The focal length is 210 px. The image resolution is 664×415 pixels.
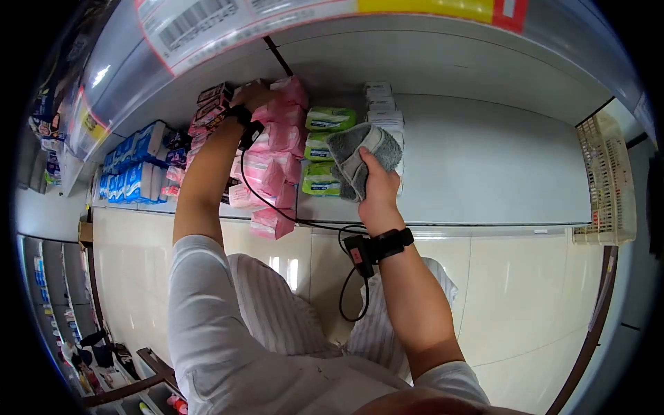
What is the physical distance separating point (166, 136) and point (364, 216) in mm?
1009

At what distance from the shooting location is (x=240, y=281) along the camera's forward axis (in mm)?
401

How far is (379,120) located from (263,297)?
51.7cm

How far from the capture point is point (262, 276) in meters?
0.44

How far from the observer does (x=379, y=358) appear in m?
0.34

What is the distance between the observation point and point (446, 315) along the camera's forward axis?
0.857 ft

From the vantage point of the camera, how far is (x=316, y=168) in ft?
1.68

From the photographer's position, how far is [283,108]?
0.52 meters

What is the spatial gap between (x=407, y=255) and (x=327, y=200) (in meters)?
0.34

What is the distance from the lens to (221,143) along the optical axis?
0.31m

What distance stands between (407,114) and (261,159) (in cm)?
59.8

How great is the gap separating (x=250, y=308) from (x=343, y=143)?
38.6 centimetres

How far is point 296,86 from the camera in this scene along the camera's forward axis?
54.5 cm

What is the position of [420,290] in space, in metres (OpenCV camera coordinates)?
(0.111, 0.116, 0.267)

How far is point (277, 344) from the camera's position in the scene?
0.40 meters

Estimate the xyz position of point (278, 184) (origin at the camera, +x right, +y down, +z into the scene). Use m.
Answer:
(-0.157, -0.058, 0.521)

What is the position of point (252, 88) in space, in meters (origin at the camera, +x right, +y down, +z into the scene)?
(-0.225, -0.304, 0.446)
